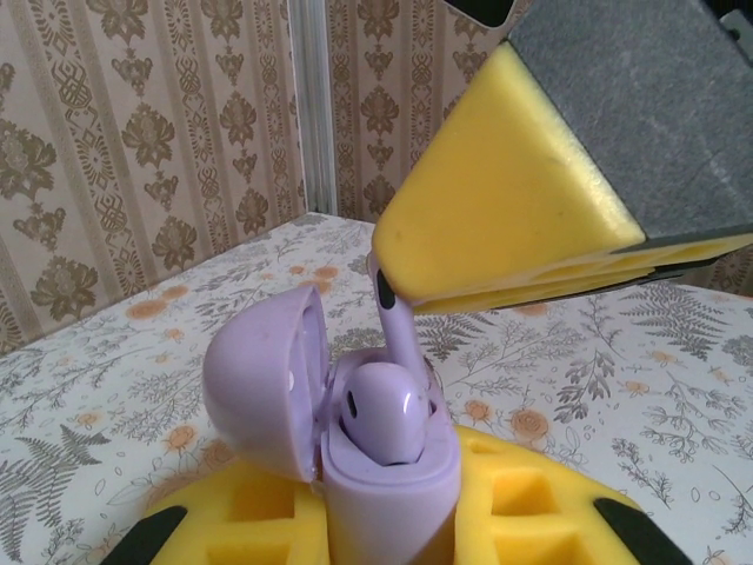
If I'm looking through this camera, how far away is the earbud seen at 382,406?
Its depth is about 6.2 cm.
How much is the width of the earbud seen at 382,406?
About 1.3 cm, judging by the image.
